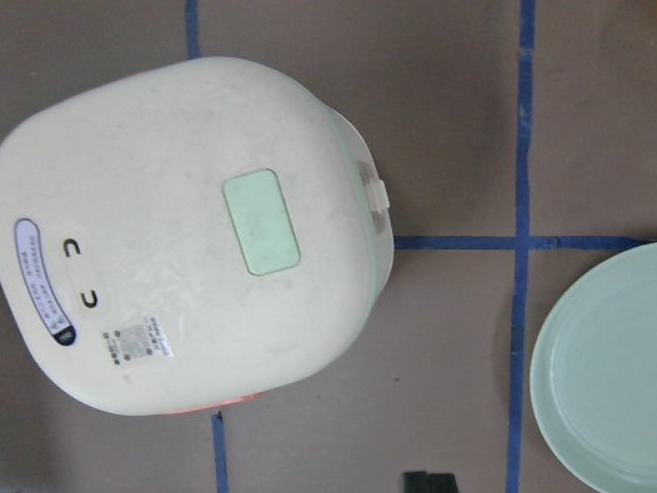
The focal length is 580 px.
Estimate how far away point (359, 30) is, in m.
0.42
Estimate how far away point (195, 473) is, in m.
0.51
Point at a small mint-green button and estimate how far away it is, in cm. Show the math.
Location: (255, 202)
Edges: (246, 173), (277, 271)
Apparent span = √((277 − 246)² + (271 − 173)²) = 103 px
Real span ≈ 4.6 cm
Distance from the camera = focal length × real span ÷ apparent span = 580 × 4.6 ÷ 103 = 25.9 cm
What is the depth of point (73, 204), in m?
0.27
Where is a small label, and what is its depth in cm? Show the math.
Location: (130, 343)
Edges: (130, 325), (143, 359)
Apparent span = √((143 − 130)² + (359 − 325)²) = 36 px
Real span ≈ 1.8 cm
Distance from the camera = focal length × real span ÷ apparent span = 580 × 1.8 ÷ 36 = 29.0 cm
